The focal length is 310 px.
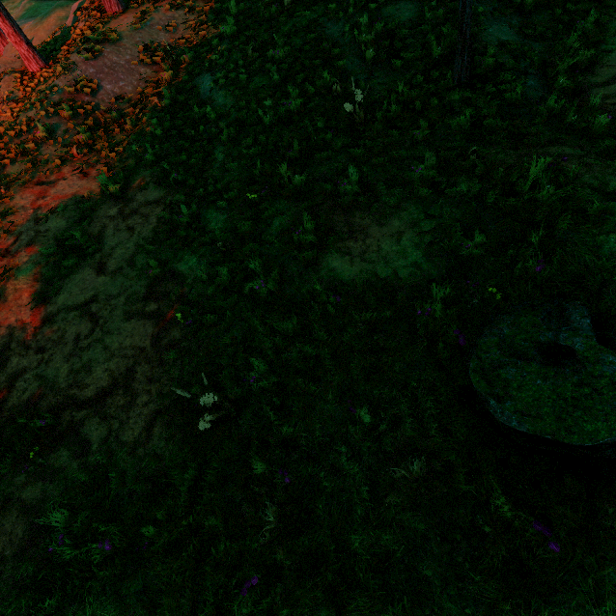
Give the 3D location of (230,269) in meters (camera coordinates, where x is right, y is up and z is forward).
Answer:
(-1.31, 0.65, 5.23)

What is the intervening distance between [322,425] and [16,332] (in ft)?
20.6

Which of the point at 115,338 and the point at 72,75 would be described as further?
the point at 72,75

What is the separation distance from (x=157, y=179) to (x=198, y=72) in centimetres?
437

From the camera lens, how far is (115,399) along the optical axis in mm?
4752

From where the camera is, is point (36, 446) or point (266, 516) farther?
point (36, 446)

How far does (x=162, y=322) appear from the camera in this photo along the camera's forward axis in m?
5.38

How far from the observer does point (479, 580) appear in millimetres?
2462

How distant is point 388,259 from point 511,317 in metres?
1.65

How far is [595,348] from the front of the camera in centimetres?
250

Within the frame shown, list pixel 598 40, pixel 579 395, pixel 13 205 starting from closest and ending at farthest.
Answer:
pixel 579 395 < pixel 598 40 < pixel 13 205

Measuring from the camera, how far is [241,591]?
9.61 feet

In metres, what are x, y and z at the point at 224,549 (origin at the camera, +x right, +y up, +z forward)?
(-0.90, -2.61, 3.33)

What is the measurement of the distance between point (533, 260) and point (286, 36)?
8728 millimetres

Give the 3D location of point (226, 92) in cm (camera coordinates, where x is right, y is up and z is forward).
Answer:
(-210, 556, 795)

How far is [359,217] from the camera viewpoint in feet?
15.8

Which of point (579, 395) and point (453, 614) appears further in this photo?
point (453, 614)

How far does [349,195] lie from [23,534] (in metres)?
6.39

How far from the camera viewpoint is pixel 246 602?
118 inches

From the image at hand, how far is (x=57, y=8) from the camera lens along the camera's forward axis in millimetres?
18027

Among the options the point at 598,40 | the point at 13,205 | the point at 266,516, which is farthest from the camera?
the point at 13,205

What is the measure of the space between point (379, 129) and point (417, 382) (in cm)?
475

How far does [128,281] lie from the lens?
20.0ft
